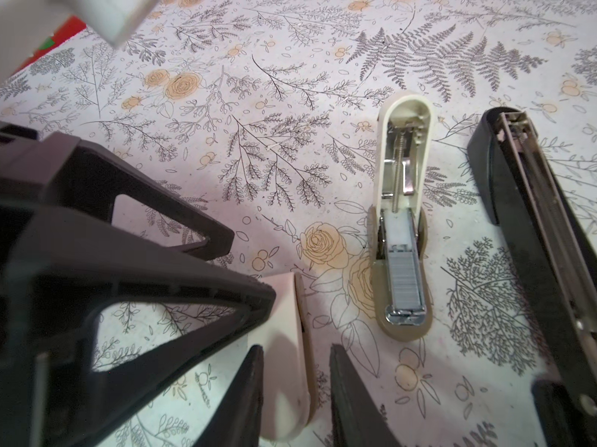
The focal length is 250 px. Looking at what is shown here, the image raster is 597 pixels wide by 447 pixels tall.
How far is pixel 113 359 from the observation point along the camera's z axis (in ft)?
0.49

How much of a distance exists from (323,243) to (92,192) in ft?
0.39

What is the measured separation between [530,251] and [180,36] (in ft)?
1.28

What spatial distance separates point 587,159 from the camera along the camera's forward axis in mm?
159

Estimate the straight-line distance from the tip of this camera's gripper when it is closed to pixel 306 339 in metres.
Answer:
0.04

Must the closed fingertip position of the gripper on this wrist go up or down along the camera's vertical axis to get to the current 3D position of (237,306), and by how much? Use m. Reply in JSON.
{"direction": "up", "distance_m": 0.019}

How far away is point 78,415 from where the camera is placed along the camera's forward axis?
67 millimetres

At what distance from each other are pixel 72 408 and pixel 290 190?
0.14 metres

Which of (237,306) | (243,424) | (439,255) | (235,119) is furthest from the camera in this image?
(235,119)

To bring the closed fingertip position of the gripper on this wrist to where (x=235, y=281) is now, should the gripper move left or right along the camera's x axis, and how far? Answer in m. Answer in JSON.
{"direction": "left", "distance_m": 0.021}

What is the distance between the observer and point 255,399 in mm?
77

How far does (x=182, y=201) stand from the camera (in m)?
0.13

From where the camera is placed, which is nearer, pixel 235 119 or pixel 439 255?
pixel 439 255

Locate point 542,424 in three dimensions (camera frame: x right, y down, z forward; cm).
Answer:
(10.4, 8.0, 10.9)

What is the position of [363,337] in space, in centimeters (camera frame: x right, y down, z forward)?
(3.5, 5.7, 13.4)

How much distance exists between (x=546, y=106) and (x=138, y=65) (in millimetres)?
392

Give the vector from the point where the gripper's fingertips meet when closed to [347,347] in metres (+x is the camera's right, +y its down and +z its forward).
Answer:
(0.027, 0.013, 0.038)

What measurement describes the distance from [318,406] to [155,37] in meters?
0.40

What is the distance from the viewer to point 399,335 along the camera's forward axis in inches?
4.92

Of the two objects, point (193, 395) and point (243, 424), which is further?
point (193, 395)

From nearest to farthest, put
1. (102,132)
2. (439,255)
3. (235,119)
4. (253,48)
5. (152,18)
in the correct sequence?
1. (439,255)
2. (235,119)
3. (102,132)
4. (253,48)
5. (152,18)

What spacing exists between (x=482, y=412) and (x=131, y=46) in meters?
0.46

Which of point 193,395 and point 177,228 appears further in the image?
point 177,228

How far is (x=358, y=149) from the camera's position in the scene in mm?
188

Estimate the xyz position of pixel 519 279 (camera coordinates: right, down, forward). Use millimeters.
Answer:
(118, 28, 135)

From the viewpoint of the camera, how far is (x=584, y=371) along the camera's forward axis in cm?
9.7

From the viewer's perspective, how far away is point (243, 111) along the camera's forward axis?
0.23 metres
